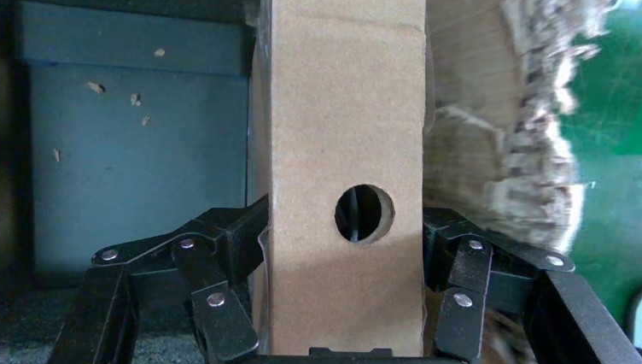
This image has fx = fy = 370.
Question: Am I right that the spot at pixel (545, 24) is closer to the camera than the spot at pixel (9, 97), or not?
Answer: yes

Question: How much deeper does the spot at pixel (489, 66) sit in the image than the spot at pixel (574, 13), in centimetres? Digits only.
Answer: 2.3

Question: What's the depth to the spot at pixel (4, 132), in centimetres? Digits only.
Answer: 28.1

